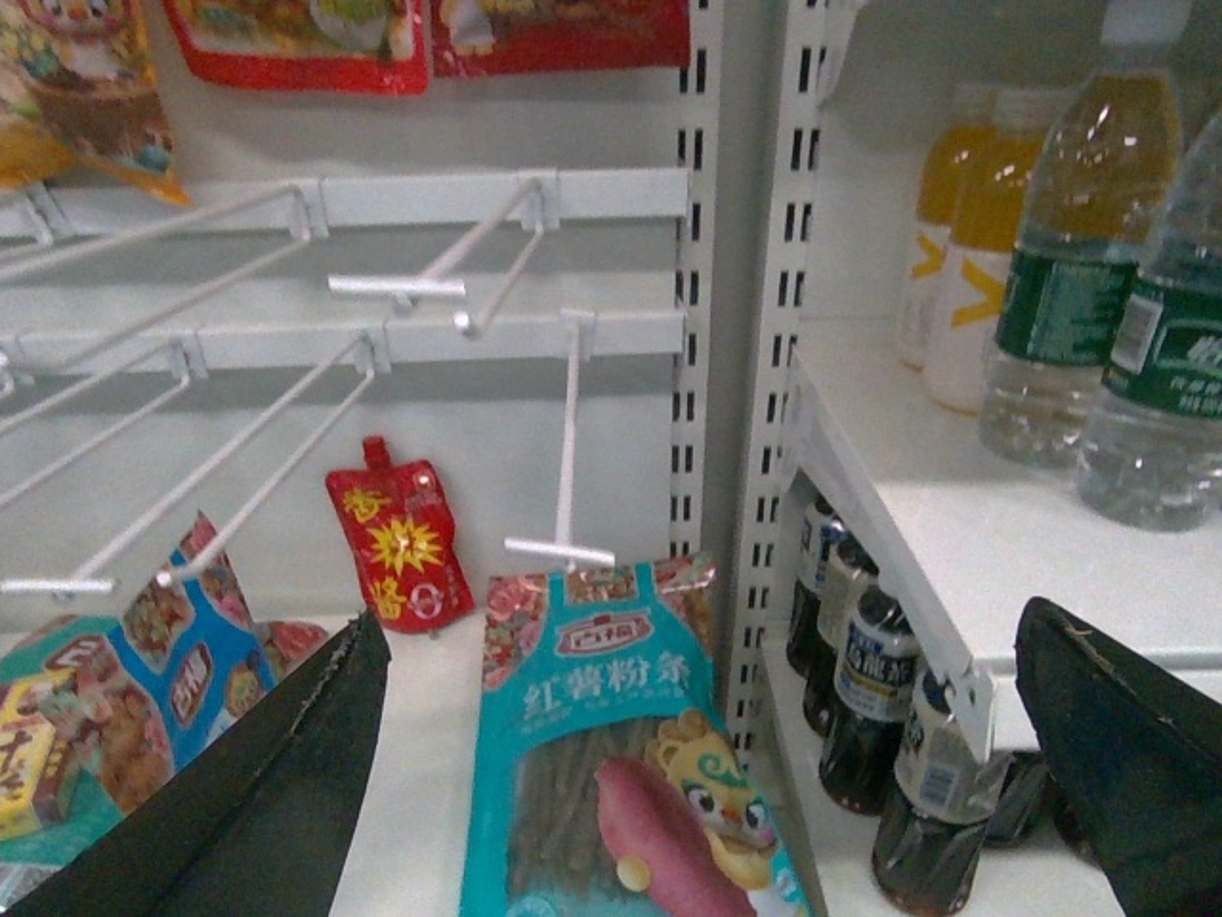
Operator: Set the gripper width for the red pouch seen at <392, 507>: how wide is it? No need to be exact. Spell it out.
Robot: nine centimetres
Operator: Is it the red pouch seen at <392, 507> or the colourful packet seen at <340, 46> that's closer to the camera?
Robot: the colourful packet
